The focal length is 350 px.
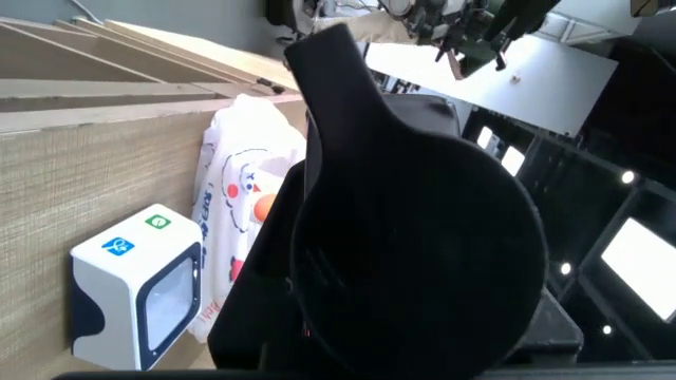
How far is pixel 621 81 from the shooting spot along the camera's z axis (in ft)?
11.596

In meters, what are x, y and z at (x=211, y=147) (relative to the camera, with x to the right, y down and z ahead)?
(-0.137, -0.047, 0.376)

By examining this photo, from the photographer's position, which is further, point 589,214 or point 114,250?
point 589,214

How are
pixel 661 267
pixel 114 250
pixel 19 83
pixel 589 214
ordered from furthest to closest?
pixel 589 214
pixel 661 267
pixel 19 83
pixel 114 250

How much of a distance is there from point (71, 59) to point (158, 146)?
433 millimetres

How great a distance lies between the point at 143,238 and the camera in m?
0.283

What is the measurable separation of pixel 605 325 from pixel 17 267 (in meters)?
3.784

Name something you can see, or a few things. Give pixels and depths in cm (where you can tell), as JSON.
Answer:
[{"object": "dark package", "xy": [424, 253]}, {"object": "shopping bag", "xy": [248, 158], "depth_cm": 36.0}, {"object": "scanner", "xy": [138, 296], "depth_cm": 25.6}]

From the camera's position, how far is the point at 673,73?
3.056 meters

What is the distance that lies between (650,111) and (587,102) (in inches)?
20.96

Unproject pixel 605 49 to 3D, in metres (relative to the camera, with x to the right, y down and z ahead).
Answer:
(2.784, -1.464, 3.526)

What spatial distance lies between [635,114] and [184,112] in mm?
4316

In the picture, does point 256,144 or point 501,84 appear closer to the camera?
point 256,144

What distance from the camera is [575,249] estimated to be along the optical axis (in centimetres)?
343.7

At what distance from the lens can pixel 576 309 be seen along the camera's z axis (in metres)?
3.221

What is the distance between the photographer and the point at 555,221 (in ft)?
12.595

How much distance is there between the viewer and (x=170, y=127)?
1.030 ft

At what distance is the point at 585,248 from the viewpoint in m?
3.315
